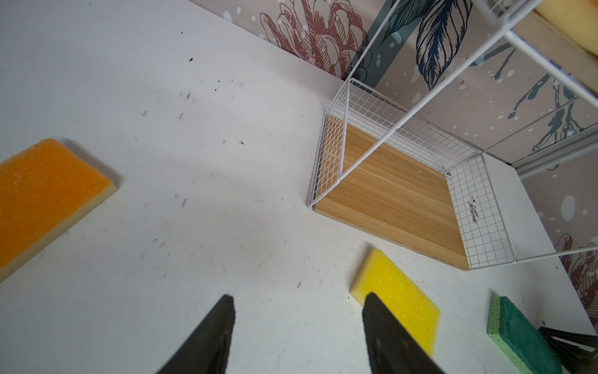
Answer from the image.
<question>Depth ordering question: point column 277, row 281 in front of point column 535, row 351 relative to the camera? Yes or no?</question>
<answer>yes</answer>
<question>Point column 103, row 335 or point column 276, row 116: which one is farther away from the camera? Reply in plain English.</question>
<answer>The farther one is point column 276, row 116.</answer>
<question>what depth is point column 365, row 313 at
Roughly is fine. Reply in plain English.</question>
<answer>Point column 365, row 313 sits about 0.09 m away.</answer>
